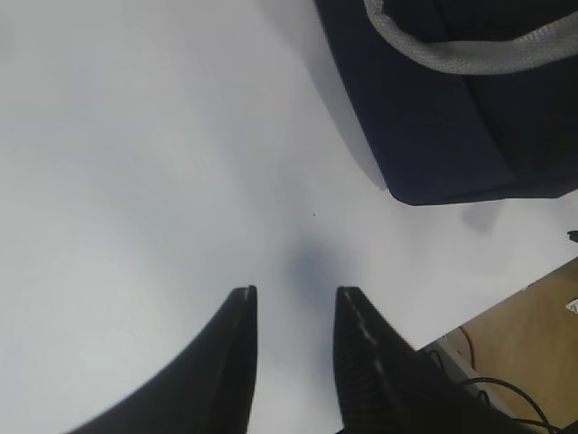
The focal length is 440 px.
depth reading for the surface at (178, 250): 11.3 inches.
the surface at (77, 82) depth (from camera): 10.6 inches.
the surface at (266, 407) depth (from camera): 12.2 inches.
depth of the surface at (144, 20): 10.9 inches.
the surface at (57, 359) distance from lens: 10.7 inches.
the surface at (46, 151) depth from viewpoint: 10.4 inches.
